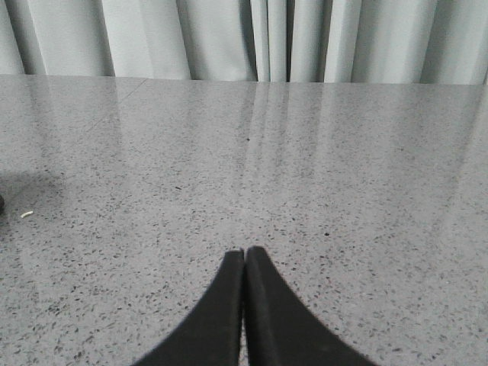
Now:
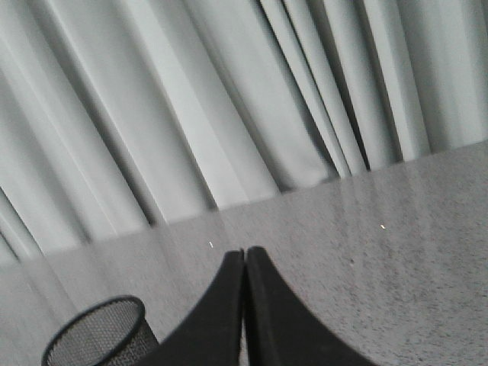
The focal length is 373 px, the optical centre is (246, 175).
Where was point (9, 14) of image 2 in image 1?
out of view
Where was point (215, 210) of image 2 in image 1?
[110, 76]
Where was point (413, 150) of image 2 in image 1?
[335, 77]
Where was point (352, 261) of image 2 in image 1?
[248, 140]
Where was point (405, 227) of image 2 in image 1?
[309, 125]
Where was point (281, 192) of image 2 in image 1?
[192, 79]
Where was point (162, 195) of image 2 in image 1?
[47, 39]
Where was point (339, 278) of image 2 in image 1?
[230, 150]
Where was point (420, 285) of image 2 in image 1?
[310, 167]
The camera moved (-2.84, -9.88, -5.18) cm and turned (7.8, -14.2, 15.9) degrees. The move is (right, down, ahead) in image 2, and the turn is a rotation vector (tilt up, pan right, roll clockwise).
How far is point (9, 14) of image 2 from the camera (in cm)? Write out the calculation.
Same point in image 1: out of view, so can't triangulate
Depth by eye ≈ 64.9 cm
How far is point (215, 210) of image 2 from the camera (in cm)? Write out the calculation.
Same point in image 1: (110, 76)
Lens distortion: small
Corrected for the turn = (110, 76) rotated by (-7.8, 14.2, -15.9) degrees = (196, 158)
Disparity in y = 158 - 210 = -52 px
Pixels from centre = 158 - 175 = -17 px
Depth = (focal length * move down - pixels from centre * move ahead) / disparity = (373 * (-9.88) - (-17) * (-5.18)) / (-52) = (-3685.24 - 88.06) / (-52) = -3773.3 / (-52) = 72.6 cm
